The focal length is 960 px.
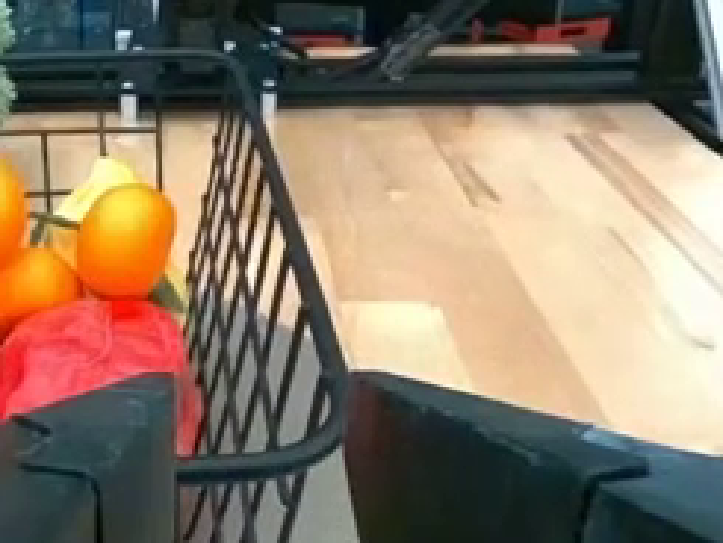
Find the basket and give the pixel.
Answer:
(243, 243)

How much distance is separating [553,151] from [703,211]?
0.333ft

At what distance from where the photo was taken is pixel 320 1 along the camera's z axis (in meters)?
0.953

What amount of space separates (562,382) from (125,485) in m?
0.380

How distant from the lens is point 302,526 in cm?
34.2

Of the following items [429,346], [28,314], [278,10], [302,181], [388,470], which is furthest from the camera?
[278,10]

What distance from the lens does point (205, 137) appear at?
2.176ft

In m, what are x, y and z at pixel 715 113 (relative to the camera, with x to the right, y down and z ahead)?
(0.240, -0.110, 0.716)

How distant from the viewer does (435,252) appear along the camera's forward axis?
1.770 feet

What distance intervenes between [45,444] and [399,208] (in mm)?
515

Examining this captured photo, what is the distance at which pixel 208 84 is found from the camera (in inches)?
27.59

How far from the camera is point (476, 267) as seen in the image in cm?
53.0

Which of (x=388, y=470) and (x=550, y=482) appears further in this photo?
(x=388, y=470)

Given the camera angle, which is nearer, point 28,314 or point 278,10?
point 28,314

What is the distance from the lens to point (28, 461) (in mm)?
65

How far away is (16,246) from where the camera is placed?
0.319 meters

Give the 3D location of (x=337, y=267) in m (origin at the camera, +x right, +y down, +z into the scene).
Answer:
(-0.015, -0.002, 0.521)

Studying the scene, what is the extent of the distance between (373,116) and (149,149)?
0.170 meters
